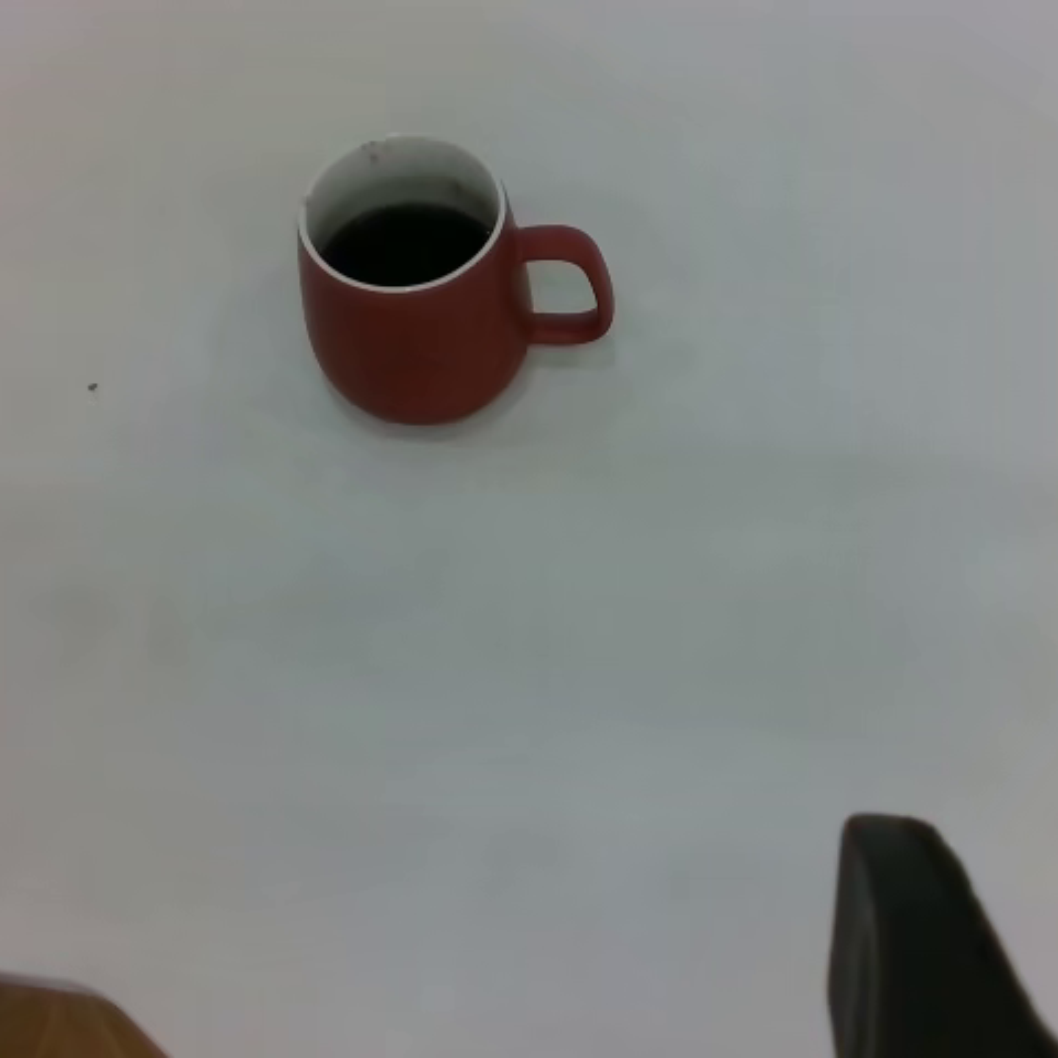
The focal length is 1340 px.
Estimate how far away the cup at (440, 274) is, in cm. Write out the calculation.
Physical size: about 11.2 cm
Edges: (363, 146), (506, 384)
Apparent size = sqrt((506 - 363)^2 + (384 - 146)^2) = 278 px
Distance = focal length * physical size / apparent size = 1340 * 11.2 / 278 = 54.0 cm
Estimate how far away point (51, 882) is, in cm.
48.4
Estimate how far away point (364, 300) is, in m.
0.505
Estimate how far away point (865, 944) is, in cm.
10.8
